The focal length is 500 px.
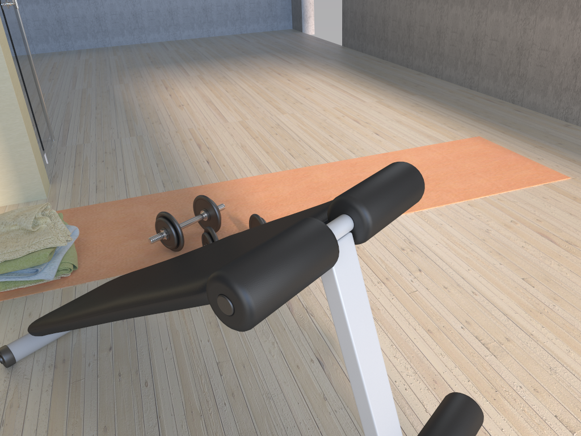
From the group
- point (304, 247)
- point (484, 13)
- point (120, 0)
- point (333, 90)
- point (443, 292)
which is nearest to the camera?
point (304, 247)

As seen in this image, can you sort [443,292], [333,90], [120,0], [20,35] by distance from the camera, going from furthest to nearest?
1. [120,0]
2. [333,90]
3. [20,35]
4. [443,292]

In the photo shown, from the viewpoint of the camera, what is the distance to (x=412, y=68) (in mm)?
4917

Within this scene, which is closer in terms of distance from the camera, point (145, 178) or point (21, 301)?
point (21, 301)

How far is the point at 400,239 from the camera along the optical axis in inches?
82.1

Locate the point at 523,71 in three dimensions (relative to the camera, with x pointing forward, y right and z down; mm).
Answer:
(3578, 1656, -1043)

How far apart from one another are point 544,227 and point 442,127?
138cm

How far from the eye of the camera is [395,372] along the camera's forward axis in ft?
4.72

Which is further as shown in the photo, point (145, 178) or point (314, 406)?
point (145, 178)

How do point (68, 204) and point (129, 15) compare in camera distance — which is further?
point (129, 15)

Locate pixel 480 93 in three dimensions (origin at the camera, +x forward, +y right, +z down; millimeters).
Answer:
(4033, 1526, -998)

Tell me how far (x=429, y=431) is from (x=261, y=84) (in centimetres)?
411

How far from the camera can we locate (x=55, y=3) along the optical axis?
6732 millimetres

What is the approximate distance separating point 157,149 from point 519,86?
8.51 feet

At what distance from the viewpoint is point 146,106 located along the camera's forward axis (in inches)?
164

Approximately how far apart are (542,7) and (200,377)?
3.25 metres

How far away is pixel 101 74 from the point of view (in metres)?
5.45

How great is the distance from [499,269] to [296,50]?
493cm

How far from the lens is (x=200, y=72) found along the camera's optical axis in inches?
207

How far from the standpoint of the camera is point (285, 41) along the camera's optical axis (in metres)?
6.86

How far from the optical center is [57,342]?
1623 millimetres

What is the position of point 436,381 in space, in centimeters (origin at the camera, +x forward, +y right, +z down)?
(140, 40, 46)

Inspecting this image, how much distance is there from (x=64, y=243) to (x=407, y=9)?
4071 mm
